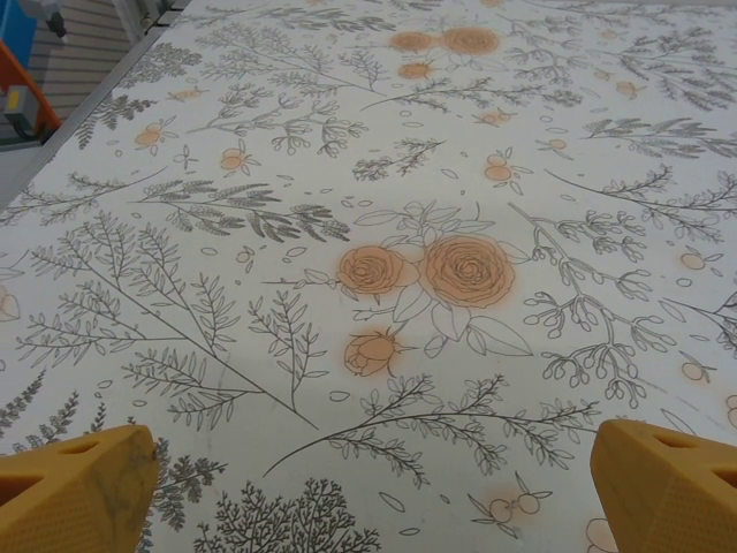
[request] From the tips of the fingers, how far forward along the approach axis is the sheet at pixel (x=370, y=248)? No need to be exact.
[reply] Still 5 in.
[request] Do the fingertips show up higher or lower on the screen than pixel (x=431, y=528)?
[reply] In the photo, the fingertips appear higher than pixel (x=431, y=528).
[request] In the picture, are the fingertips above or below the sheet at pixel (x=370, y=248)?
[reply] In the picture, the fingertips are below the sheet at pixel (x=370, y=248).
